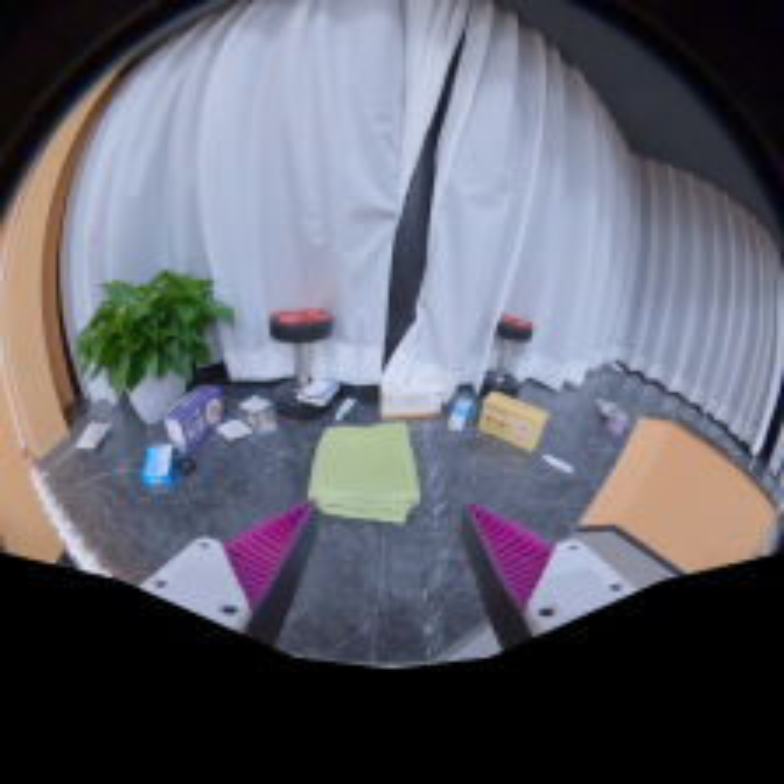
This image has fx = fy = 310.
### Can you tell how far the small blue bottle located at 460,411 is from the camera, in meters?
~0.82 meters.

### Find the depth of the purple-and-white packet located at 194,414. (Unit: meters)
~0.60 meters.

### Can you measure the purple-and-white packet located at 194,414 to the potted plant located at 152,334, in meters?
~0.21 meters.

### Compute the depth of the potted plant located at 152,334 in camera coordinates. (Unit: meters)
~0.49 meters.

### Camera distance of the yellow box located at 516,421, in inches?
~29 inches.

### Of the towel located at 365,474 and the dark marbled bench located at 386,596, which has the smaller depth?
The dark marbled bench.

